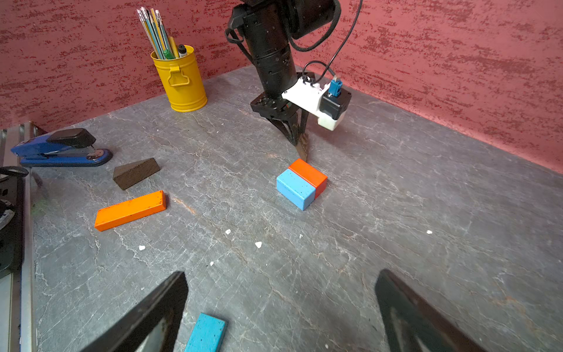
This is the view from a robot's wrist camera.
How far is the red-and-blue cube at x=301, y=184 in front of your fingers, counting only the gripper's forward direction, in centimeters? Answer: ~20.0 centimeters
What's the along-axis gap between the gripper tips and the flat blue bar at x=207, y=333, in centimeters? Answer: ~4.6 centimeters
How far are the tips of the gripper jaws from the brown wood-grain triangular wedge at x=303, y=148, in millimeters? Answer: ~301 millimeters
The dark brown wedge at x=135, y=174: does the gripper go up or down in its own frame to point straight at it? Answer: down
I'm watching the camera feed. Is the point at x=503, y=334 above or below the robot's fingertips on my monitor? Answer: below
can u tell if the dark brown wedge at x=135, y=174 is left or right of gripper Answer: left
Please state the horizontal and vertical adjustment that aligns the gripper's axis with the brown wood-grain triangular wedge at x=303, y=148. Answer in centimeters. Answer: 4.4 centimeters right; 4.2 centimeters down
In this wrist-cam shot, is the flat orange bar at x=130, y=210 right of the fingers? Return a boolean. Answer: false
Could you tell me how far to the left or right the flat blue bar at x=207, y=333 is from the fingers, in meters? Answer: 0.071 meters left
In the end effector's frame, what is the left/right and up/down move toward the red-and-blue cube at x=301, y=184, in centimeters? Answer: 3.4 centimeters right; 6.2 centimeters down
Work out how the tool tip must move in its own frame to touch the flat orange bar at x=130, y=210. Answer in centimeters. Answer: 22.0 centimeters left; 9.0 centimeters down; 17.3 centimeters forward
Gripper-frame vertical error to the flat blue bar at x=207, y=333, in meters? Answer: 0.135 meters down
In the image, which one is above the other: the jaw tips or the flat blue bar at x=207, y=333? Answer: the jaw tips
